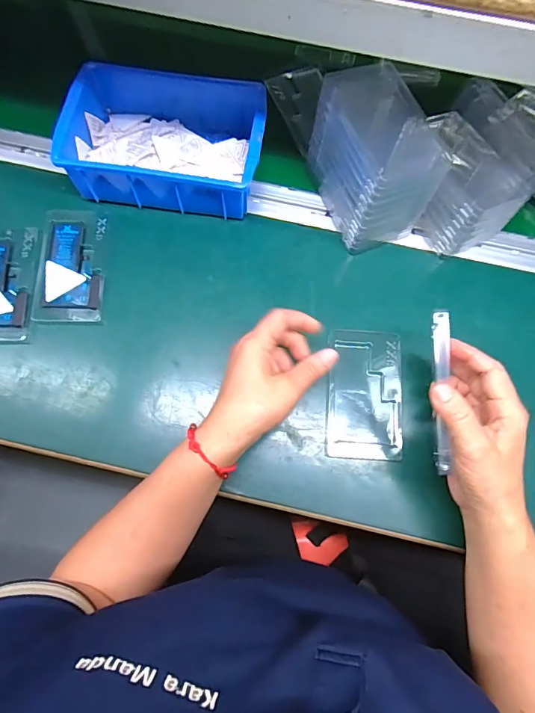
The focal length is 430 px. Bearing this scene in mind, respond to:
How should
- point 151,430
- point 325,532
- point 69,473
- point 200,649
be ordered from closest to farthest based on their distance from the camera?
point 200,649
point 151,430
point 325,532
point 69,473

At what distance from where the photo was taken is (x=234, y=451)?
341 mm

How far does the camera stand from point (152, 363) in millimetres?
436

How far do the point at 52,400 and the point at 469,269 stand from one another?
461mm

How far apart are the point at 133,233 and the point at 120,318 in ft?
0.314

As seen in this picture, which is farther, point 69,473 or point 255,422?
point 69,473

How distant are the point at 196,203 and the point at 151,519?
1.014 ft

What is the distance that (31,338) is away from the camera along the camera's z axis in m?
0.438

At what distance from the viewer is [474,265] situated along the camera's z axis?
0.473m

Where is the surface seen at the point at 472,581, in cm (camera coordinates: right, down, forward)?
(17.0, 18.6, 35.5)

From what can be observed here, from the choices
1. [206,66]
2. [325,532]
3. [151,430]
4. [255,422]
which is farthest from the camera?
[206,66]

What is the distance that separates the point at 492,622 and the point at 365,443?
0.555ft

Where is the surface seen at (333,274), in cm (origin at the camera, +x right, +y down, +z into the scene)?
(7.1, -8.7, 45.6)

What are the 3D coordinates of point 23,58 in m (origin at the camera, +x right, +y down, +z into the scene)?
(-0.427, -0.521, 0.747)

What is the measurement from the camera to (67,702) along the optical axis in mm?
196

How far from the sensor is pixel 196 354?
437 mm

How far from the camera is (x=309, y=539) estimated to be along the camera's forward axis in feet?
2.106

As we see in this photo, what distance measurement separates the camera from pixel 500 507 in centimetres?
32.1

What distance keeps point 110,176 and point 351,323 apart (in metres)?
0.288

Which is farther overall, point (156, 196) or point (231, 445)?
point (156, 196)

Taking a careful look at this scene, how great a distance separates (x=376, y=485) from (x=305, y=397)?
0.355 feet

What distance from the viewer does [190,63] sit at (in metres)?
0.863
